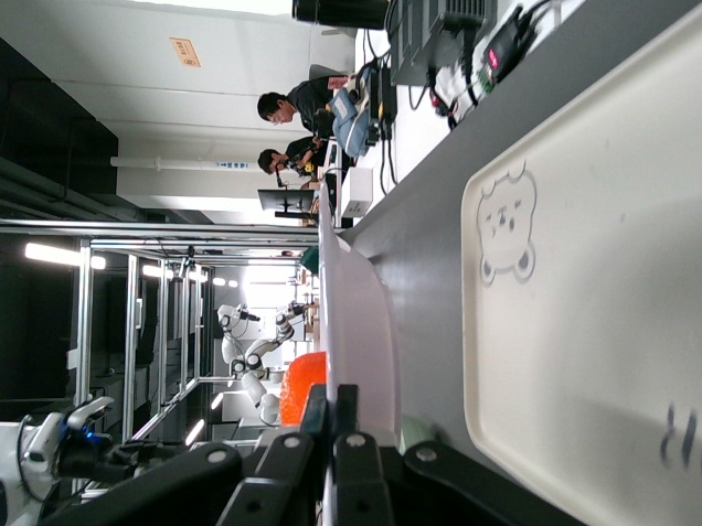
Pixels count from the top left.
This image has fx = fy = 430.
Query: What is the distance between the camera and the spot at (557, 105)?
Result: Roughly 12.5 in
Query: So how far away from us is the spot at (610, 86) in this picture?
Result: Roughly 9.9 in
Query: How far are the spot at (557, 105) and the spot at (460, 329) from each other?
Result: Roughly 10.4 in
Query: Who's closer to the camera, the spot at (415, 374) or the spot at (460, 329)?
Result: The spot at (460, 329)
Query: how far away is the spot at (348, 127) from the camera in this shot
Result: Roughly 47.8 in
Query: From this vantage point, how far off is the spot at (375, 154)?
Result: Roughly 44.7 in
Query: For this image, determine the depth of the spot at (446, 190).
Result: Roughly 22.1 in
